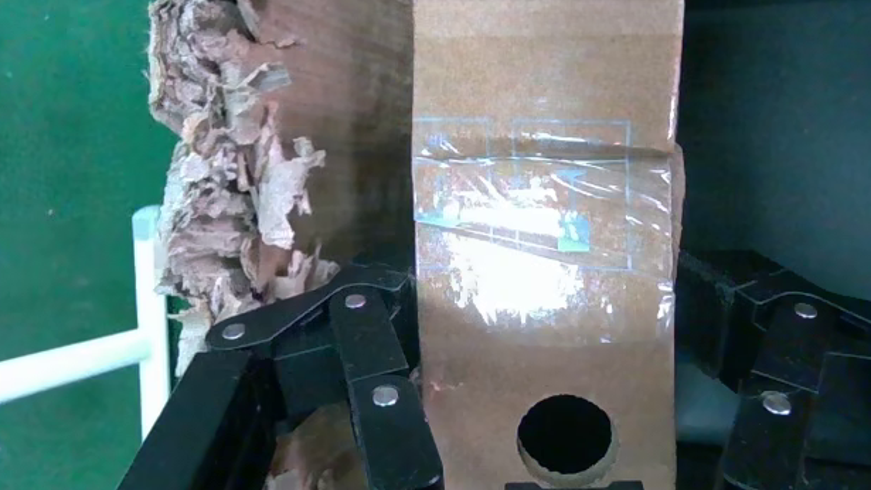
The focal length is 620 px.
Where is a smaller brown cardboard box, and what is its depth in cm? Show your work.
Position in the image: (544, 67)
Opposite edges: (417, 240), (674, 240)
Apparent size = 674 - 417 = 257 px
True size ≈ 5.5 cm
Depth = focal length · true size / apparent size = 620 · 5.5 / 257 = 13.3 cm
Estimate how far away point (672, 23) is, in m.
0.123
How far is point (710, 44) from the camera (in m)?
0.319
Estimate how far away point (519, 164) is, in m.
0.130
